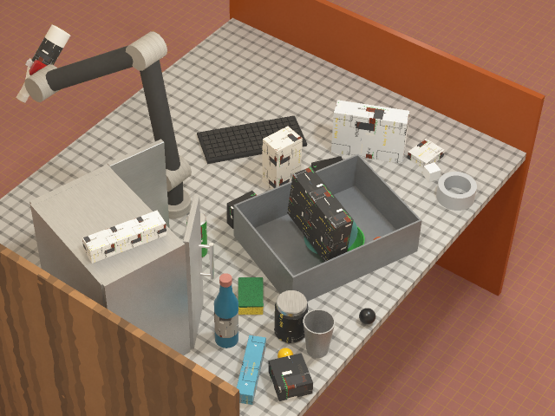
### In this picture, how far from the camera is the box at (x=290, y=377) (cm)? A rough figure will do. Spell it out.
Two hundred ninety-eight centimetres

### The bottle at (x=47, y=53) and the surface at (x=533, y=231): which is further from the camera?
The surface at (x=533, y=231)

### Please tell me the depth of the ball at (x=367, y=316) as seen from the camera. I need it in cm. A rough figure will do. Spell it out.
Three hundred thirteen centimetres

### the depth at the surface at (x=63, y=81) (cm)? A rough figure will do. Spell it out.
Three hundred eighteen centimetres

